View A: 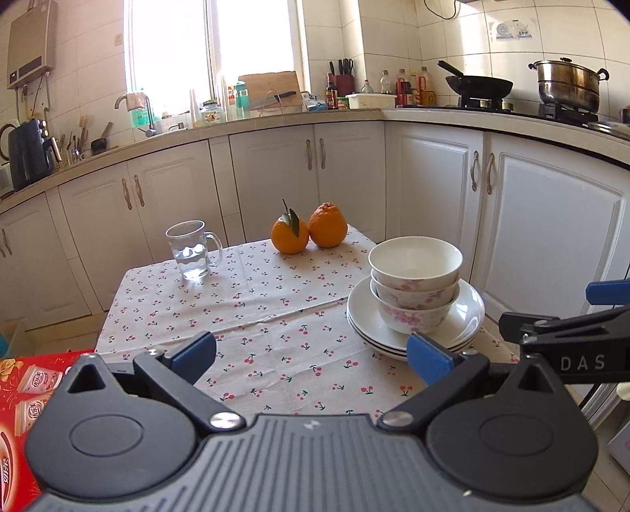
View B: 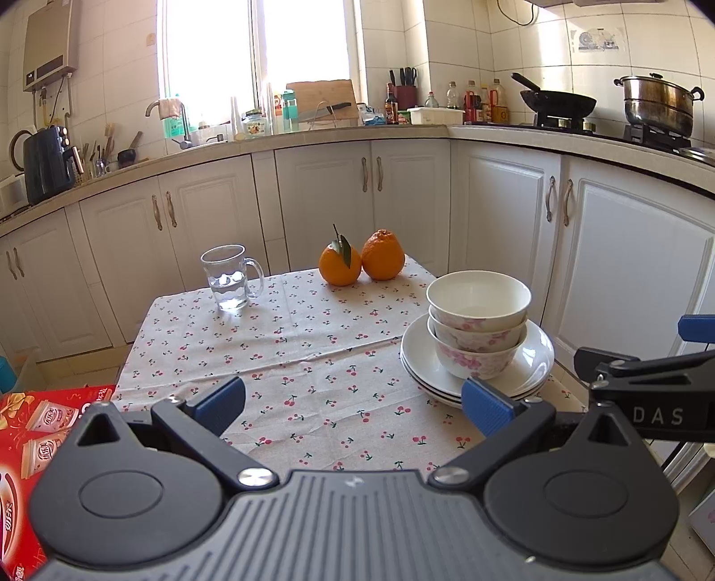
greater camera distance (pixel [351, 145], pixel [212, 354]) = Pixel [351, 145].
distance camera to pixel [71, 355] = 46.1 inches.
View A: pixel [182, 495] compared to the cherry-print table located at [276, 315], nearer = Pixel [182, 495].
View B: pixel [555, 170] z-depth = 31.5 inches.
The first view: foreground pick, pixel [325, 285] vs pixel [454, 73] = Pixel [325, 285].
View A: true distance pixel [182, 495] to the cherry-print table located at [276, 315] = 15.7 inches.
